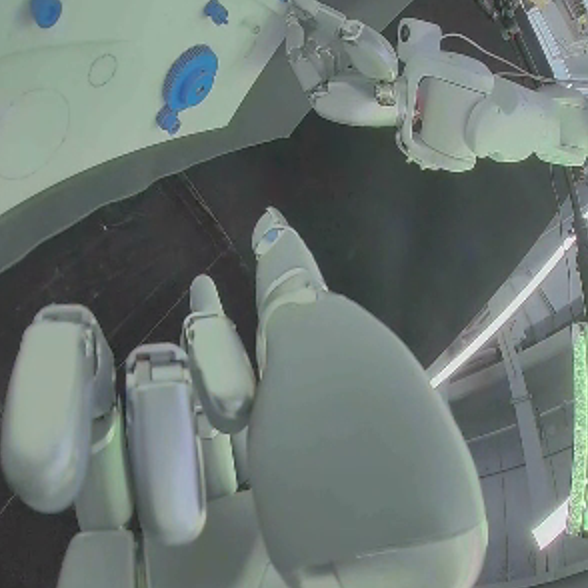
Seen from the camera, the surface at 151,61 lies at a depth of 17.4 cm.
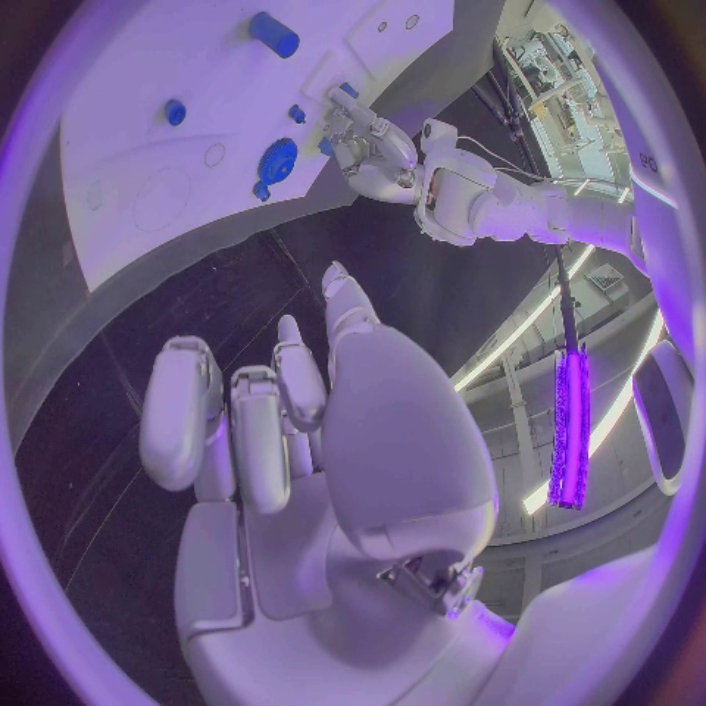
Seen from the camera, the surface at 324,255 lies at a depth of 100.6 cm.
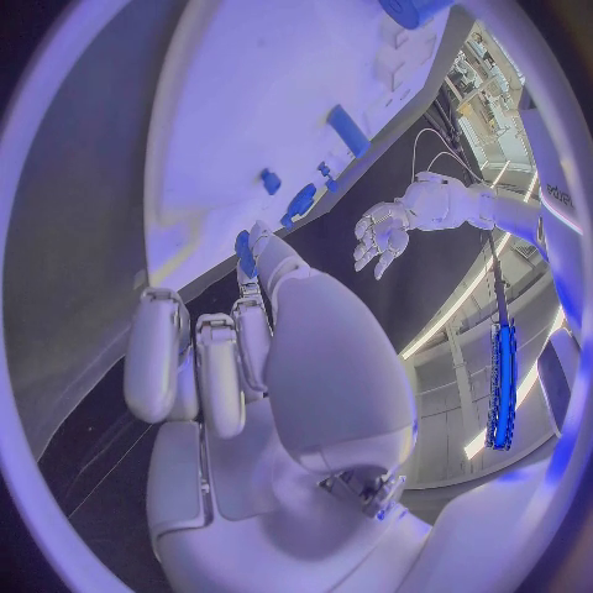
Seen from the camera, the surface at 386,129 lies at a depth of 27.2 cm.
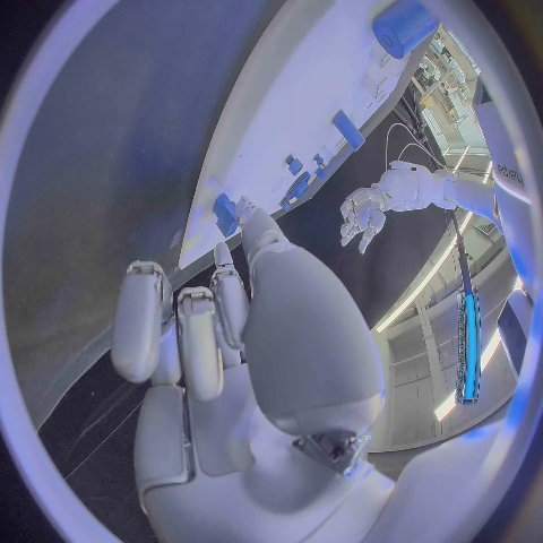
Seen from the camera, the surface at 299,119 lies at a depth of 8.6 cm.
